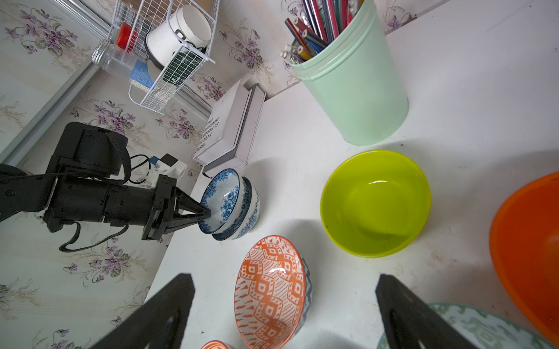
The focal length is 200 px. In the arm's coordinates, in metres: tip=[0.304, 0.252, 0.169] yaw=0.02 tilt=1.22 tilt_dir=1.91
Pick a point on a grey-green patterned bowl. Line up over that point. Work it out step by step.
Grey-green patterned bowl: at (492, 332)
Spot straight below the gripper: (387, 309)
Gap right in the image: about 0.070 m
Gap up in the image: about -0.016 m
Image right, in the arm's axes = (cos(yaw), sin(yaw)) = (cos(0.02), sin(0.02)) = (1.000, 0.020)
Image up, in the arm's axes = (-sin(yaw), cos(yaw)) = (-0.020, 1.000)
Move = gap right * image right + gap up * image up = 0.070 * (1.000, 0.020) + (-0.016) * (-0.020, 1.000) = (0.070, -0.015) m
Target = tip + move = (0.304, 0.252) + (0.070, -0.015) = (0.374, 0.237) m
Length of the move = sqrt(0.070^2 + (-0.015)^2) = 0.072 m
Already lined up (within 0.02 m)? 0.072 >= 0.02, so no
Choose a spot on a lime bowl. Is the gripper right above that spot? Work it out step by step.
Lime bowl: at (375, 200)
Spot straight below the gripper: (387, 309)
Gap right in the image: about 0.020 m (measured in the arm's xy plane; from this camera angle, the point appears left of the landing spot)
Gap up in the image: about 0.103 m
Image right, in the arm's axes = (cos(yaw), sin(yaw)) = (cos(0.02), sin(0.02)) = (1.000, 0.020)
Image up, in the arm's axes = (-sin(yaw), cos(yaw)) = (-0.020, 1.000)
Move = gap right * image right + gap up * image up = 0.020 * (1.000, 0.020) + 0.103 * (-0.020, 1.000) = (0.018, 0.103) m
Target = tip + move = (0.304, 0.252) + (0.018, 0.103) = (0.322, 0.355) m
Length of the move = sqrt(0.018^2 + 0.103^2) = 0.105 m
Lined up (within 0.02 m)? 0.105 >= 0.02, so no
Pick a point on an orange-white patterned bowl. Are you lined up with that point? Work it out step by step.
Orange-white patterned bowl: at (272, 287)
Spot straight below the gripper: (387, 309)
Gap right in the image: about -0.143 m
Gap up in the image: about 0.028 m
Image right, in the arm's axes = (cos(yaw), sin(yaw)) = (cos(0.02), sin(0.02)) = (1.000, 0.020)
Image up, in the arm's axes = (-sin(yaw), cos(yaw)) = (-0.020, 1.000)
Move = gap right * image right + gap up * image up = -0.143 * (1.000, 0.020) + 0.028 * (-0.020, 1.000) = (-0.144, 0.025) m
Target = tip + move = (0.304, 0.252) + (-0.144, 0.025) = (0.160, 0.277) m
Length of the move = sqrt((-0.144)^2 + 0.025^2) = 0.146 m
Lined up (within 0.02 m)? 0.146 >= 0.02, so no
